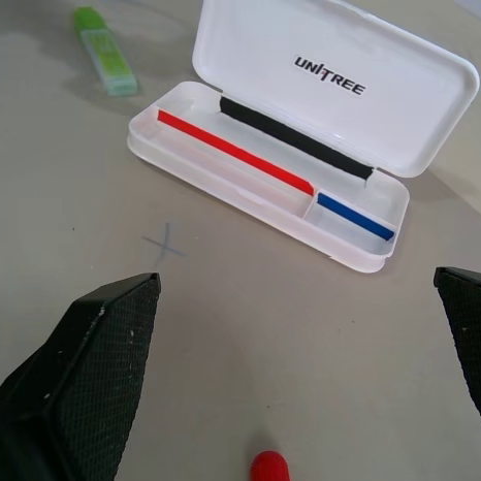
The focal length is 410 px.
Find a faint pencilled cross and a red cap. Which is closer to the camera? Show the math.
Faint pencilled cross: pixel (162, 245), depth ≈ 24.7 cm
Red cap: pixel (269, 477), depth ≈ 17.7 cm
Comparison: 17.7 < 24.7
Closer to the camera: red cap
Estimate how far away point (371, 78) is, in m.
0.305
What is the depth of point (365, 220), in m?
0.299
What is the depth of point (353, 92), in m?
0.314
